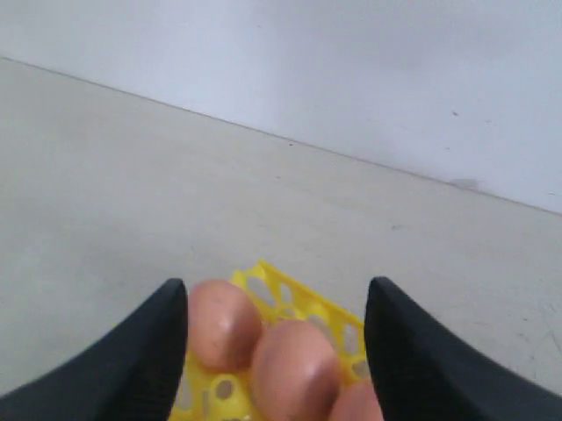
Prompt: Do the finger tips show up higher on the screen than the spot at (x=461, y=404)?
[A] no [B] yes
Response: [B] yes

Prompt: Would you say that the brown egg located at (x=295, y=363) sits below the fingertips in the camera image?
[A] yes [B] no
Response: [A] yes

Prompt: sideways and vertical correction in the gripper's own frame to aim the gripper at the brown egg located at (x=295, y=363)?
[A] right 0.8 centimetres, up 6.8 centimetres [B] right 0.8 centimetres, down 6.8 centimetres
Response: [B] right 0.8 centimetres, down 6.8 centimetres

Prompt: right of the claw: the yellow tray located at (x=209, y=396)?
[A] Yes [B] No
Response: [B] No

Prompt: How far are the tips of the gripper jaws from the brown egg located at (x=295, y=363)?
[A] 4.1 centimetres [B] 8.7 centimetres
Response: [B] 8.7 centimetres

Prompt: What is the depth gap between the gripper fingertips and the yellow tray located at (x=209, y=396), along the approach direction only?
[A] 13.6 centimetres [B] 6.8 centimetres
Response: [B] 6.8 centimetres

